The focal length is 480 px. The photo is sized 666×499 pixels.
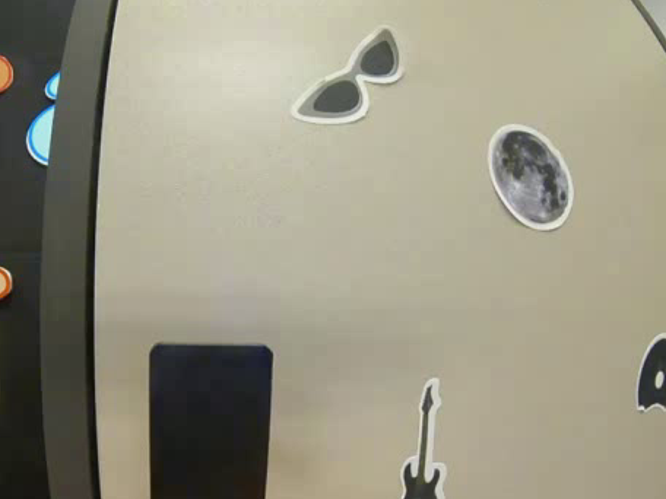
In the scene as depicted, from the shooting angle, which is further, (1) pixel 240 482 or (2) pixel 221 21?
(2) pixel 221 21

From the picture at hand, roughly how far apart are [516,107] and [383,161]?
7.3 centimetres

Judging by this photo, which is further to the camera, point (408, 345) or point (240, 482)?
point (408, 345)

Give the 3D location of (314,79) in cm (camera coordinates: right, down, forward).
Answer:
(-0.3, -6.7, 15.5)

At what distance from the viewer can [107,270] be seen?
128 millimetres

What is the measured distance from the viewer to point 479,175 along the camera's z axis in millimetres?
168

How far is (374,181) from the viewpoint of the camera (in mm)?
155

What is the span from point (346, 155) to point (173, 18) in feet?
0.271

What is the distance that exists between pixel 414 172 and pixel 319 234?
4.2cm

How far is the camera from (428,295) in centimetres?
15.5

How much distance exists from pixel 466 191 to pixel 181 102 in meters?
0.100

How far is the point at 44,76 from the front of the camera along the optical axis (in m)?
0.619

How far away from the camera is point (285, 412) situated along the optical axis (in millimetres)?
138

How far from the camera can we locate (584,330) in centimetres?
17.5

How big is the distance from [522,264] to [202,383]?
0.404 ft

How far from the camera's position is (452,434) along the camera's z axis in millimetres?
153

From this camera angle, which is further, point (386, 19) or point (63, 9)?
point (63, 9)

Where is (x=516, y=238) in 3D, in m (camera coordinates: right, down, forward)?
(0.068, -0.007, 0.169)

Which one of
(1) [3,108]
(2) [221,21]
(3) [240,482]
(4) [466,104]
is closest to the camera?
(3) [240,482]

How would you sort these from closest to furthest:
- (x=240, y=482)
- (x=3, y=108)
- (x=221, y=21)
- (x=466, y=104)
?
(x=240, y=482)
(x=221, y=21)
(x=466, y=104)
(x=3, y=108)

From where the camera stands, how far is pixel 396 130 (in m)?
0.160

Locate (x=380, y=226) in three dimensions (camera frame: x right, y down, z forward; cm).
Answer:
(1.5, -0.9, 15.3)

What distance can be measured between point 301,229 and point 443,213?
0.164 feet
